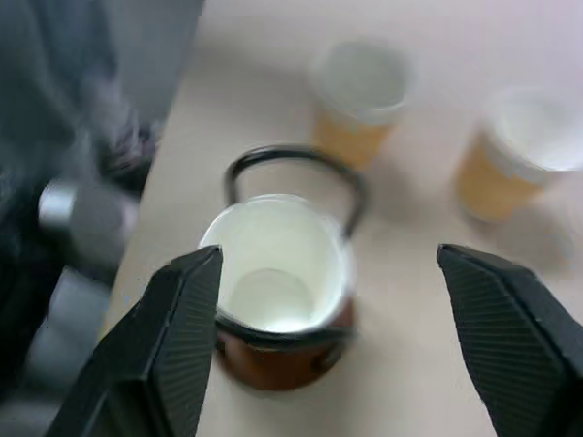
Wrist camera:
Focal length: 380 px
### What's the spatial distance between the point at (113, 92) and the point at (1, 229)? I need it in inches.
25.3 inches

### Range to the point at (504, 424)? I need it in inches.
2.9 inches

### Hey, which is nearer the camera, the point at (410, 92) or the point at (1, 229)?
The point at (410, 92)

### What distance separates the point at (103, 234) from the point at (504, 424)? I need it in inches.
16.6 inches

